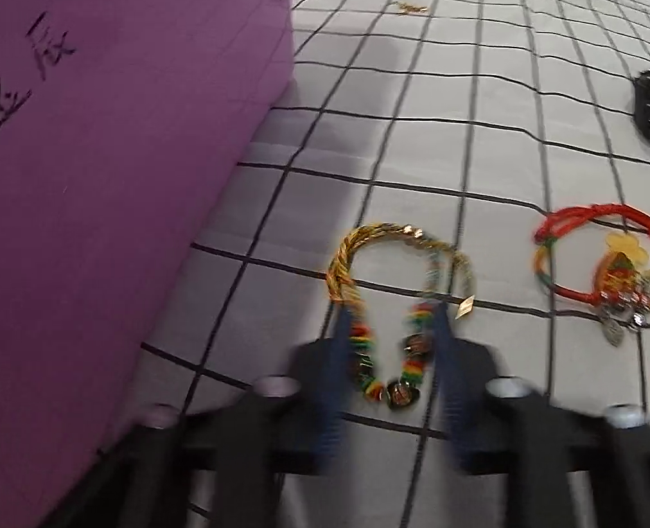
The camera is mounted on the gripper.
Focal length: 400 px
(1) Where along the depth axis is pixel 461,398, counting from the camera in metres? Tell me briefly.
Solution: 0.079 m, roughly.
(2) What's the range from the camera to pixel 347,70 in metres? Answer in a sentence.
Solution: It's about 0.218 m away.
(3) How far back from the lens is pixel 483,162 in metres? Answer in a sentence.
Solution: I'd say 0.164 m.
(4) What's the 3D distance pixel 347,70 to pixel 461,398 in metres? Tell me briefly.
Solution: Looks like 0.203 m.
(5) distance from camera to pixel 139,120 in metres? Answer in a sentence.
Solution: I'd estimate 0.102 m.
(6) distance camera pixel 346,430
Measure in metres. Tell me briefly.
Solution: About 0.116 m.
(7) Between pixel 512,36 and pixel 626,261, which is at greater depth? Answer in a sentence.
Solution: Pixel 512,36 is further.
